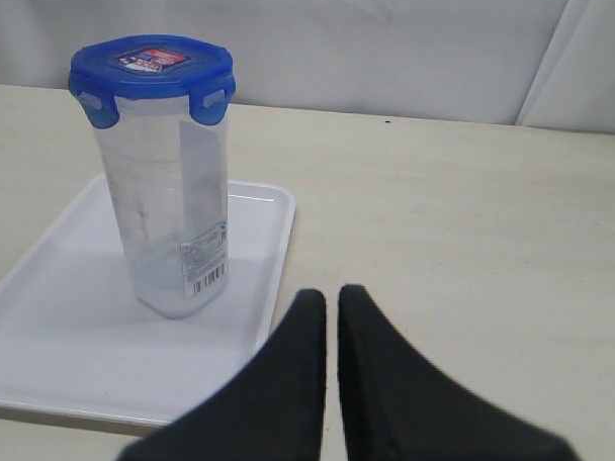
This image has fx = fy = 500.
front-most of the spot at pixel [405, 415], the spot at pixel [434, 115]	spot at pixel [405, 415]
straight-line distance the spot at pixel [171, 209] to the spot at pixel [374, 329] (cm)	21.8
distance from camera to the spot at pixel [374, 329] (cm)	9.3
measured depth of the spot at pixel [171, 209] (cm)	28.9
